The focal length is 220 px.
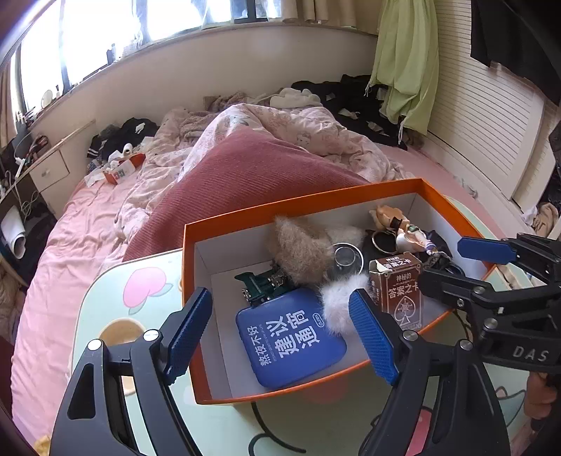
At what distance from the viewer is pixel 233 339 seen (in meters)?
0.158

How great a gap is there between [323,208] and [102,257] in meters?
0.619

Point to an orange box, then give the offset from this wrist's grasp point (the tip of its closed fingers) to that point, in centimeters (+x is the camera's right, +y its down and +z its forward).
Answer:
[302,203], offset (2.3, -6.1, 6.0)

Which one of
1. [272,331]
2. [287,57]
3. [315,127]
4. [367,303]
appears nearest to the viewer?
[367,303]

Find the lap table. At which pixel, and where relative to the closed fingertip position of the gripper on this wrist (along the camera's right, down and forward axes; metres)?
(140, 316), offset (-0.129, 0.043, 0.034)

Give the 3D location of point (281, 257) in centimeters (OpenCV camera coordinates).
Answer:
(0.3, 2.0, 18.3)

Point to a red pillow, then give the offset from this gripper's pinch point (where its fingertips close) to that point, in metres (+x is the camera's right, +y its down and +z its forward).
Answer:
(245,168), offset (-0.040, -0.119, 0.139)

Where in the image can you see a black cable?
(268, 433)

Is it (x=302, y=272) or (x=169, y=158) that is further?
(x=169, y=158)

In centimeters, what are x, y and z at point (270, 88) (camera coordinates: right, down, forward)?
(-3.6, -85.9, 107.0)

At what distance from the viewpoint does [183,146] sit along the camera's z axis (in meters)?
0.835

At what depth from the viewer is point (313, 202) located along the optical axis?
0.191 meters

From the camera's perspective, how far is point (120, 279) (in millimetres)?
191

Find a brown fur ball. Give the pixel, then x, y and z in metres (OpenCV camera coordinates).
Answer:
(302, 246), at (0.020, 0.010, 0.174)

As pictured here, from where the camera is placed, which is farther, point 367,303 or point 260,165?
point 260,165

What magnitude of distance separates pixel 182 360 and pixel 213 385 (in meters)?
0.062

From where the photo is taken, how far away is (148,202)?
558 millimetres

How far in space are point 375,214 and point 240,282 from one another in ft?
0.484

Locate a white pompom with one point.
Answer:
(338, 305)

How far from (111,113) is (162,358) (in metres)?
1.579

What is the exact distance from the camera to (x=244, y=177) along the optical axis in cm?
26.3

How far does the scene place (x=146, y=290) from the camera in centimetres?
18.5

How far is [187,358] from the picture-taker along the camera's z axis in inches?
2.85
